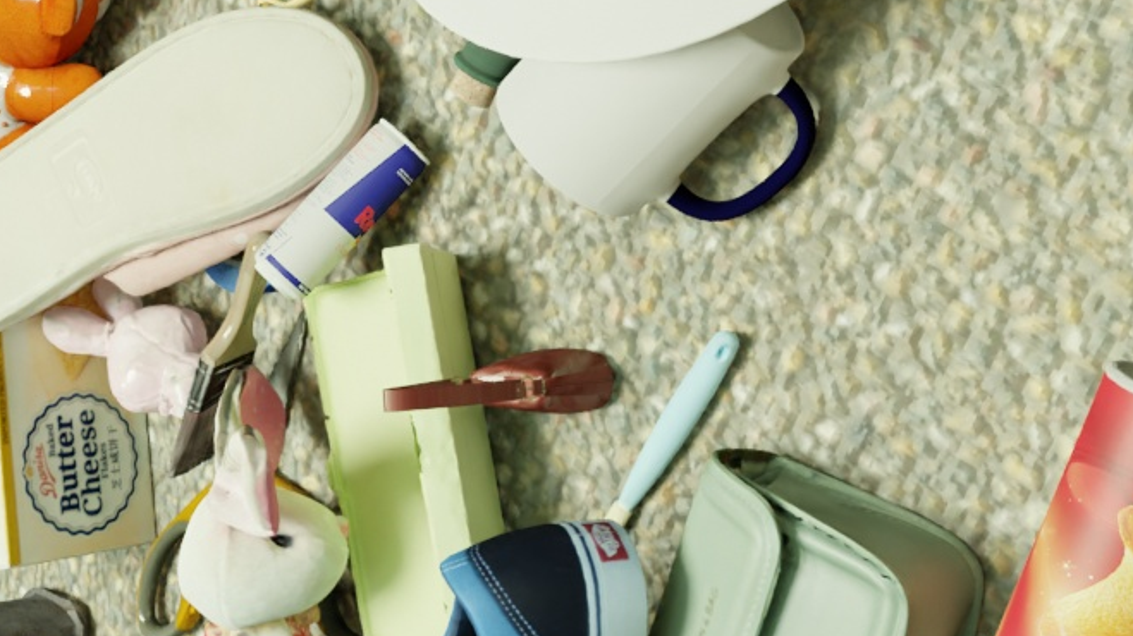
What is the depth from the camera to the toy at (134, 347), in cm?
86.2
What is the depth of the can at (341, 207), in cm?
75.7
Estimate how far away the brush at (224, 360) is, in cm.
80.6
